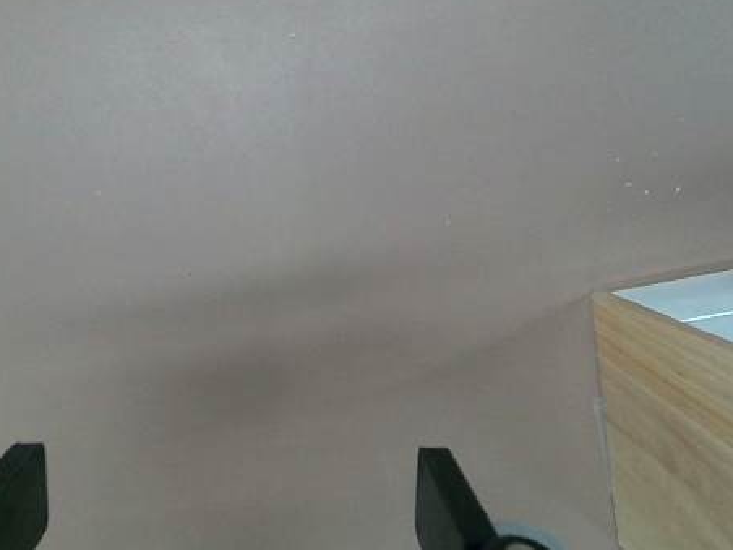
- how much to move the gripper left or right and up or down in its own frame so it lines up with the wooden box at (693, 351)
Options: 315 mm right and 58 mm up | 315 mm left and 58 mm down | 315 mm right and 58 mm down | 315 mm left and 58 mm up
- 315 mm right and 58 mm down
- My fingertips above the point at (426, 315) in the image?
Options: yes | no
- no
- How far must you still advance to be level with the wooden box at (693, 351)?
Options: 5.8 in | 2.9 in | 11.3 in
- 11.3 in
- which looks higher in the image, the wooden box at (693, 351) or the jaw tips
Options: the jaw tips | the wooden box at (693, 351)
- the wooden box at (693, 351)
